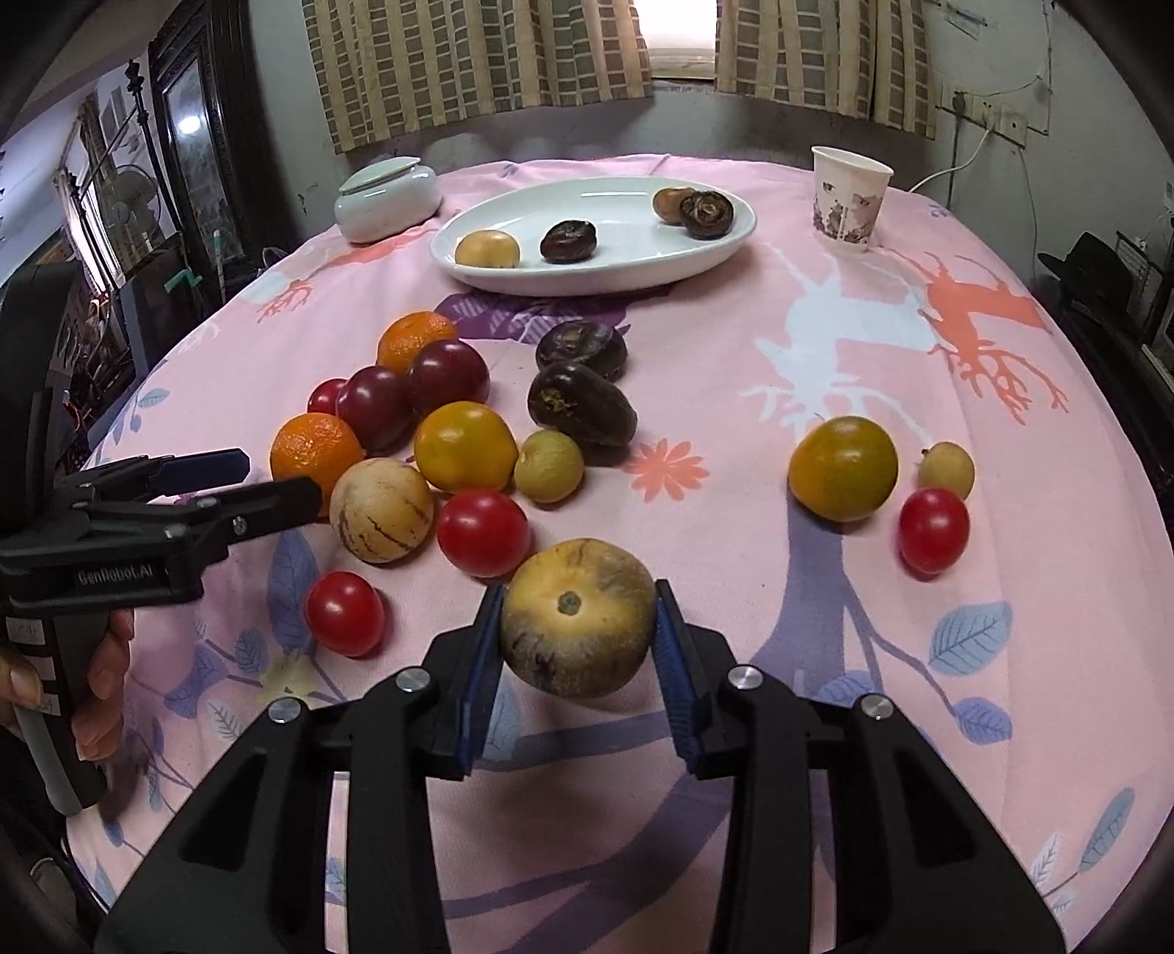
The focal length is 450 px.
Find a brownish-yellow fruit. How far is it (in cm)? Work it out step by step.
Position in the image: (580, 604)
Opposite edges: (507, 594), (649, 642)
Size in pixels = sqrt((649 - 507)^2 + (642 - 594)^2) = 150 px
Actual size ≈ 3.6 cm
Depth = focal length * actual size / size in pixels = 450 * 3.6 / 150 = 10.8 cm
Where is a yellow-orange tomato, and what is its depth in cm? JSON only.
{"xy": [467, 445], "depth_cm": 16.3}
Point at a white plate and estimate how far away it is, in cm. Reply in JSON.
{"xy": [650, 240], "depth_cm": 32.1}
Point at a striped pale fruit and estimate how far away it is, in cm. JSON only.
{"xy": [381, 505], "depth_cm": 14.8}
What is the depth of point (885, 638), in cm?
12.1
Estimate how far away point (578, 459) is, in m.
0.17
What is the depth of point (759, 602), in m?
0.14
